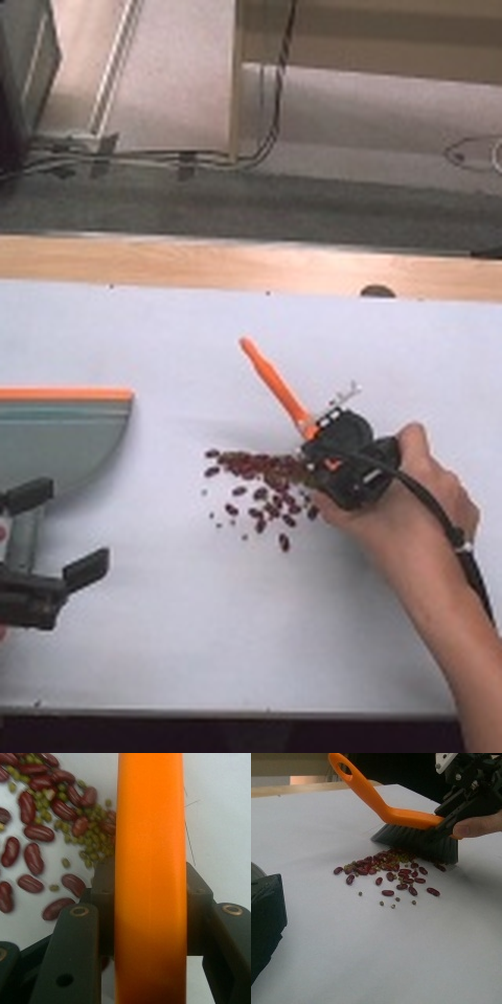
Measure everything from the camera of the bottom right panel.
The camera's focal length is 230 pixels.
What's the distance to the brush at column 396, row 818 from the camera position, in millimetres? Answer in a sentence.
Answer: The brush at column 396, row 818 sits about 312 mm away.
How far from the camera would you say the point at column 292, row 842 is, in millimetres? Answer in a sentence.
Answer: The camera is 316 mm from the point at column 292, row 842.
Figure out the depth difference between the point at column 409, row 859 and the closer point at column 479, row 909
(Unit: millimetres) Tell me briefly.
Answer: Around 57 mm deeper.
How far does the point at column 409, row 859 sit from the brush at column 396, row 818, in millimetres? Tell me briefly.
Answer: 70 mm or so.
Find the depth of the point at column 321, row 972. (Unit: millimetres) Answer in a sentence.
Answer: The camera is 178 mm from the point at column 321, row 972.
